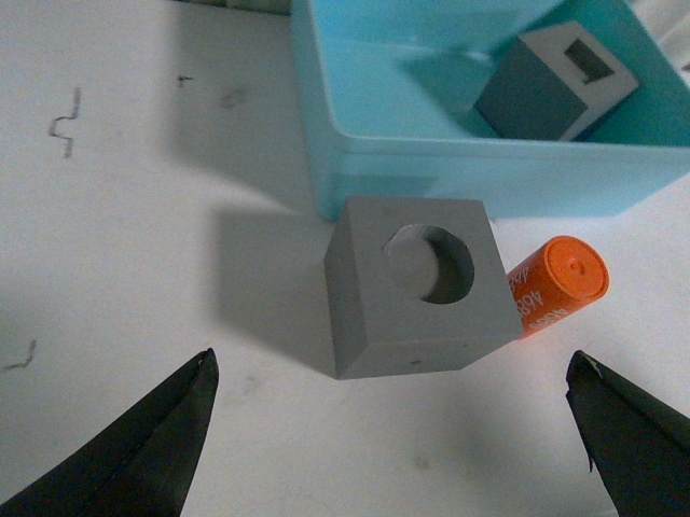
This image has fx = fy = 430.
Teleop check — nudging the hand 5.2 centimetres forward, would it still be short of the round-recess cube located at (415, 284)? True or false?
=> True.
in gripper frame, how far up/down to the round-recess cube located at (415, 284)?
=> 5.8 centimetres down.
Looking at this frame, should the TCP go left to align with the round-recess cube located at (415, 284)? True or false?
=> False.
